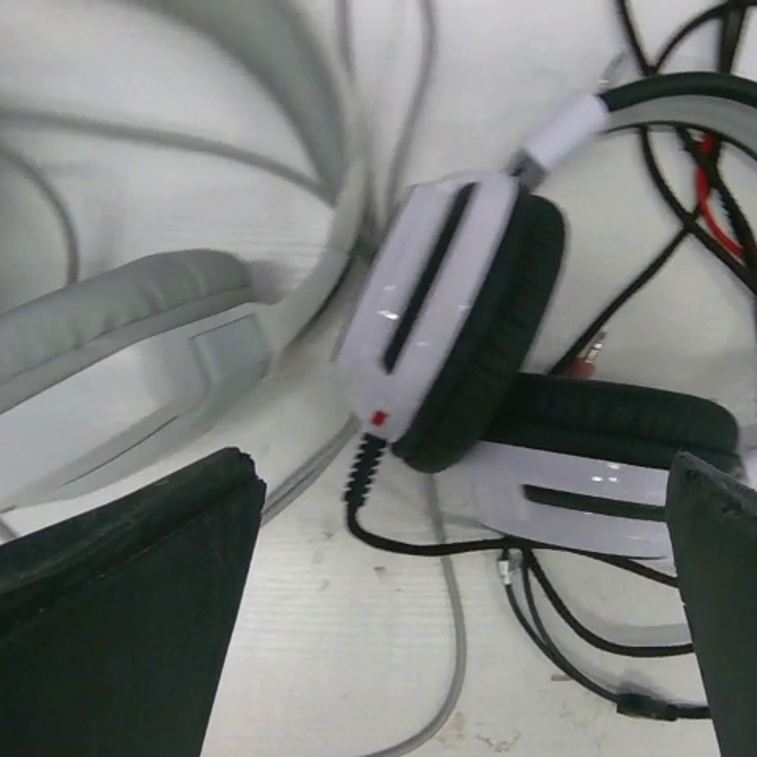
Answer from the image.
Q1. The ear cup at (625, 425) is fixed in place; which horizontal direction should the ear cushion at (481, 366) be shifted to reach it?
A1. right

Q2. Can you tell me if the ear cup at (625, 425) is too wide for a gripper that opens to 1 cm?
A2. yes

